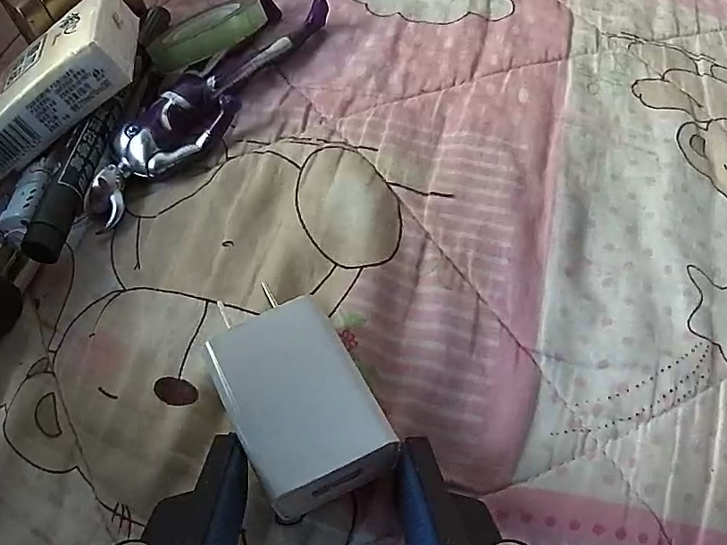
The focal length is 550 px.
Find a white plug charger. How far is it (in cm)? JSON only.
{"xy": [298, 410], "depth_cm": 11.7}
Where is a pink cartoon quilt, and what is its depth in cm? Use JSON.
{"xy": [678, 241], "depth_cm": 13.5}
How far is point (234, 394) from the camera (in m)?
0.120
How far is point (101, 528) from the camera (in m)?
0.130
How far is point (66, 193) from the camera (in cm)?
17.0
